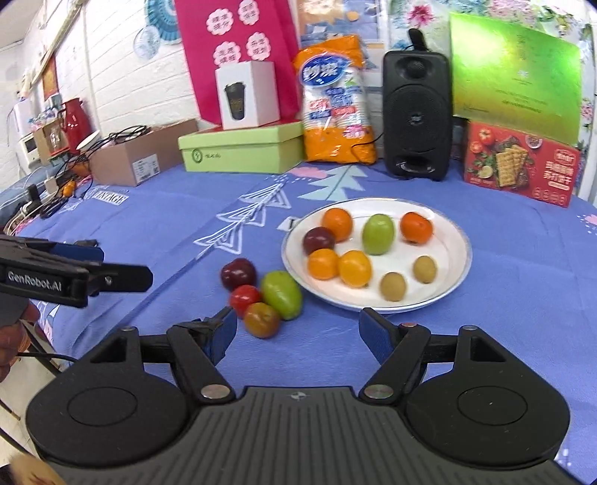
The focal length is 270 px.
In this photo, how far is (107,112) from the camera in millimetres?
878

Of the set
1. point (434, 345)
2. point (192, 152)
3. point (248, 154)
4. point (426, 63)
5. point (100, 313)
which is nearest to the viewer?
point (434, 345)

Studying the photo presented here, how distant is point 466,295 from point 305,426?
0.245 m

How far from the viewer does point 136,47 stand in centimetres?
64.3

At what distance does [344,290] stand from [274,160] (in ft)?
1.088

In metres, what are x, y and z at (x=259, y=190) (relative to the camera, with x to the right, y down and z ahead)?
(-0.068, -0.090, 0.471)

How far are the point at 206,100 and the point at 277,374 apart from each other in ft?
2.123

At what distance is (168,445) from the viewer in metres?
0.037

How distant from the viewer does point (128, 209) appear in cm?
48.5

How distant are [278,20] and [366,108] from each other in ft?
0.859

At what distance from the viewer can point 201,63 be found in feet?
1.813

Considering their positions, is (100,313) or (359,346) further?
(100,313)

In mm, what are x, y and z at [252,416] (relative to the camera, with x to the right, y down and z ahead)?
(-9, 35, 48)

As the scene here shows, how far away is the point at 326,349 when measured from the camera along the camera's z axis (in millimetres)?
208

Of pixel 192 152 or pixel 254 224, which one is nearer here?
pixel 254 224

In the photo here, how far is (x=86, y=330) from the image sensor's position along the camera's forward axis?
0.759ft

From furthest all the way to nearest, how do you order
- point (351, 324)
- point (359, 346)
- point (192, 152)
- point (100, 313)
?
point (192, 152) → point (100, 313) → point (351, 324) → point (359, 346)

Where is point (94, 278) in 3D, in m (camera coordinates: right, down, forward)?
(-0.123, 0.022, 0.134)

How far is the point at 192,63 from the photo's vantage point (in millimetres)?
550

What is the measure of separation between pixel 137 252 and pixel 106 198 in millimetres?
350

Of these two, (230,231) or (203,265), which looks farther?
(230,231)

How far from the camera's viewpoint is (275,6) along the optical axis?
1.345ft

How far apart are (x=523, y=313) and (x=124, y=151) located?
0.794 m
